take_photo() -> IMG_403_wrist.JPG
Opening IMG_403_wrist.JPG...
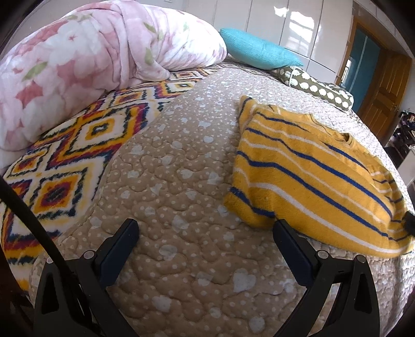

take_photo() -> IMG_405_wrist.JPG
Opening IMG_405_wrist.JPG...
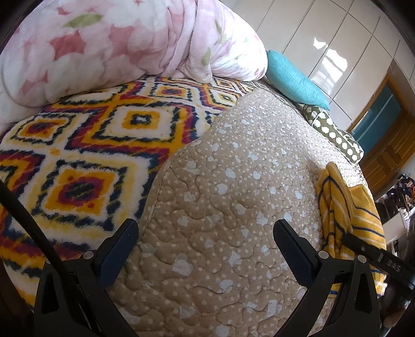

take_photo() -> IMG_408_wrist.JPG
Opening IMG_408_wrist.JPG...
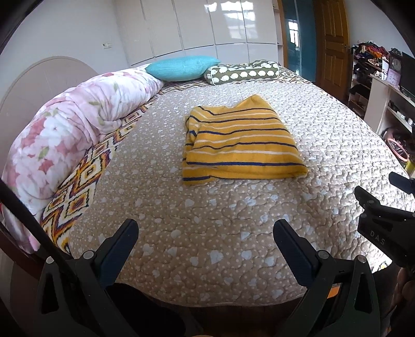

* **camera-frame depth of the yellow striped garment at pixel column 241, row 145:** 26.5 cm
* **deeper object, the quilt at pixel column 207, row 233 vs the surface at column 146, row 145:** The surface at column 146, row 145
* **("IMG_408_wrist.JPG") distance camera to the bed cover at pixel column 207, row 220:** 22.8 cm
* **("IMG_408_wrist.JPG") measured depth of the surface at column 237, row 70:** 71.9 cm
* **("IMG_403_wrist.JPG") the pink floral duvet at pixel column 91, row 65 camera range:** 18.8 cm
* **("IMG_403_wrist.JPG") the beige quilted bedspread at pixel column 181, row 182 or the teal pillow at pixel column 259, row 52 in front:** The beige quilted bedspread
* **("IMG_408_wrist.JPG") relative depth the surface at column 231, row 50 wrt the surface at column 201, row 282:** 151.2 cm
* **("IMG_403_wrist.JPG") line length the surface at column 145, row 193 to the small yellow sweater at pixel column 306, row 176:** 14.9 cm
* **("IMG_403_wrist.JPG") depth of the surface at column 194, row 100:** 27.5 cm
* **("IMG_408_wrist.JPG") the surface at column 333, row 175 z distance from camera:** 24.1 cm
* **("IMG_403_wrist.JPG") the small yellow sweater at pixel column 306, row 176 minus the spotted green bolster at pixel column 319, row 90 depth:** -39.5 cm
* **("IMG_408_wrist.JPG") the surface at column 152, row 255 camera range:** 19.5 cm
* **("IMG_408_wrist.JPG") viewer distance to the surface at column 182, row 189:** 28.4 cm
